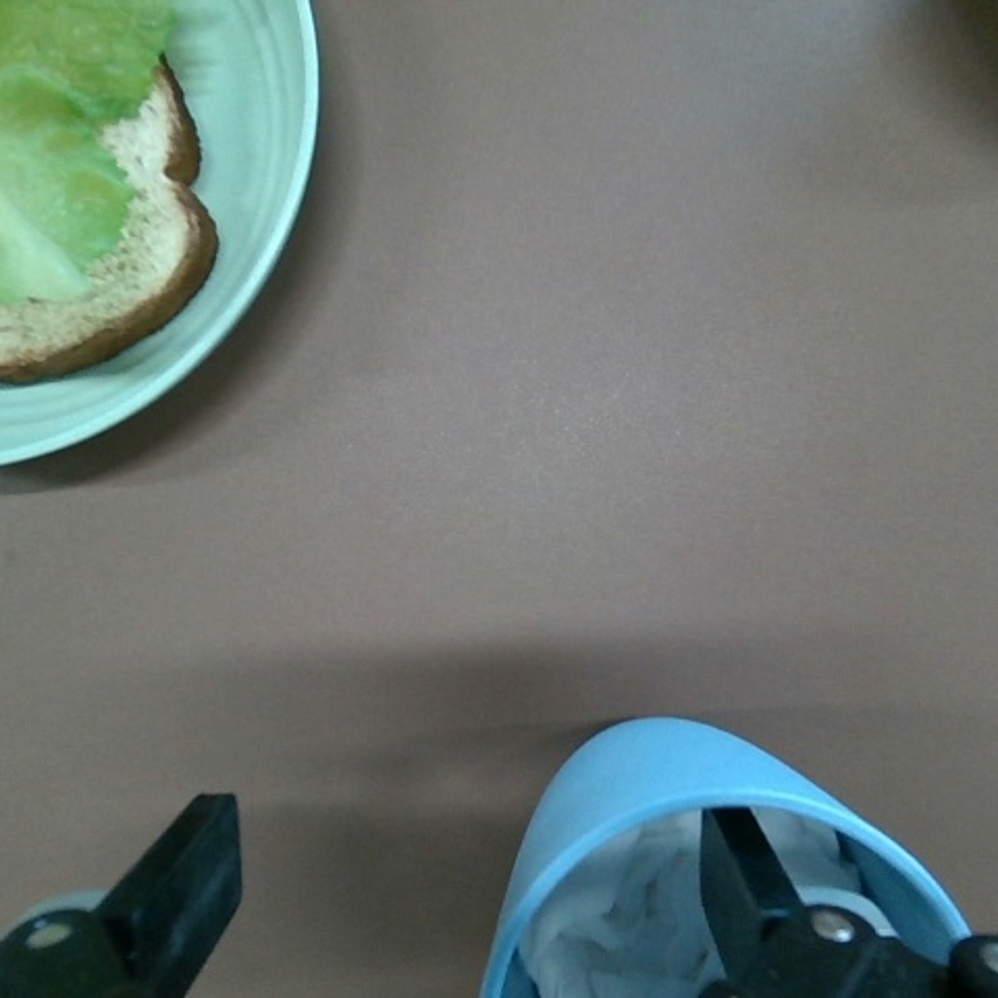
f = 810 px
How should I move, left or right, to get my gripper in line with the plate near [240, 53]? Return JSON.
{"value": "left"}
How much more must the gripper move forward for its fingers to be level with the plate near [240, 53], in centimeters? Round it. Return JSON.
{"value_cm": 8}
